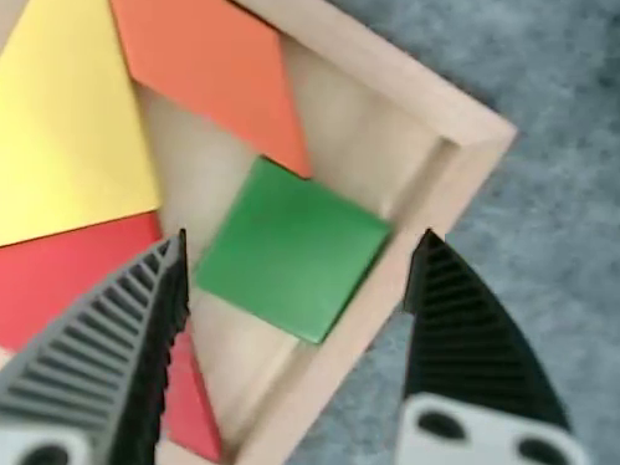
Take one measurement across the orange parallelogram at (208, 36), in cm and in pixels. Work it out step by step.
True size ≈ 2.5 cm
Opposite edges: (171, 99), (229, 2)
Size in pixels = √((229 − 171)² + (99 − 2)²) = 113 px
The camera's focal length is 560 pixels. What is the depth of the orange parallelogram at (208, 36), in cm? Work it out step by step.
Distance = focal length × true size / size in pixels = 560 × 2.5 / 113 = 12.4 cm
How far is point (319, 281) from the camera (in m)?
0.137
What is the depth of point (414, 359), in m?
0.087
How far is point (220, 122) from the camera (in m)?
0.131
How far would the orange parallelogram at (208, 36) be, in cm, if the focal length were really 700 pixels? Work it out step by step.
Distance = focal length × true size / size in pixels = 700 × 2.5 / 113 = 15.5 cm
